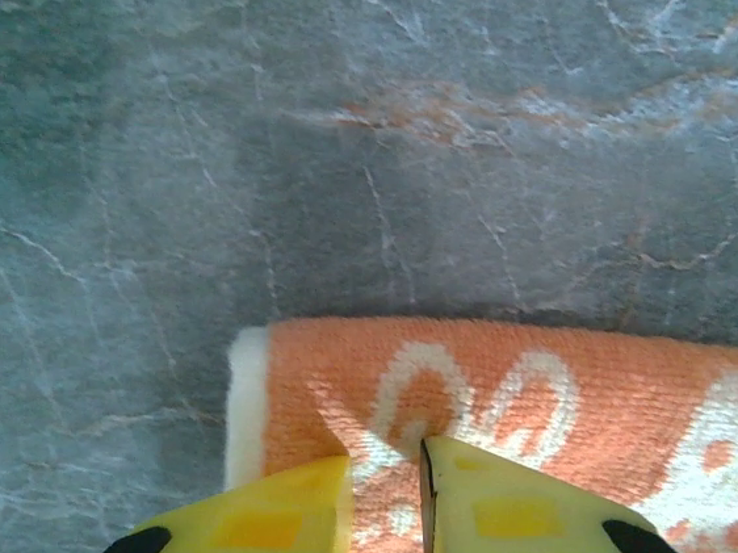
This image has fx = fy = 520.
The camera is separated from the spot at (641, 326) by 0.105 m.
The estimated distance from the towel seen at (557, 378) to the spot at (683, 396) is 0.026 m.
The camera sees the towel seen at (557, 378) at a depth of 0.095 m.
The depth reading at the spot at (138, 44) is 0.084 m.
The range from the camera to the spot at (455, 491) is 0.072 m.
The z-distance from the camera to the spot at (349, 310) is 0.098 m.
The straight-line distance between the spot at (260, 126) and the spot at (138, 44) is 0.023 m.
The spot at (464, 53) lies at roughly 0.090 m from the camera.
